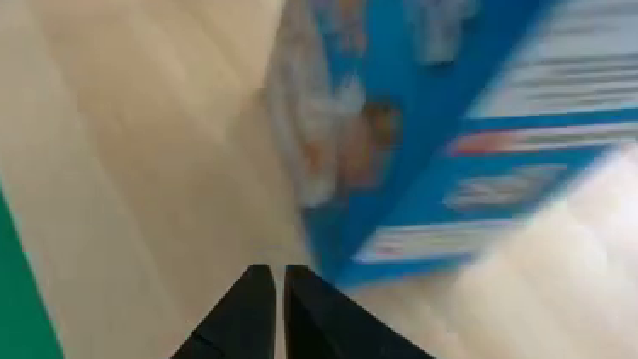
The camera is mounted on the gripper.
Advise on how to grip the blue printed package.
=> Hold it gently to avoid crushing it
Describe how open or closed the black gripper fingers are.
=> Nearly closed, with a narrow gap
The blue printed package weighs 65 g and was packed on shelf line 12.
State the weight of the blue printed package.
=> 65 g
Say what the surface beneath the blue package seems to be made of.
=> It seems to be made of light-coloured wood.
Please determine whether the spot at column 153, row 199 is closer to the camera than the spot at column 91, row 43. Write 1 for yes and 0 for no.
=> 1
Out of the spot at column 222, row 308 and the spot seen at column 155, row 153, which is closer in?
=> the spot at column 222, row 308
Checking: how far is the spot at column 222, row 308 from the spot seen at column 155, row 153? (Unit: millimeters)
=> 85 mm
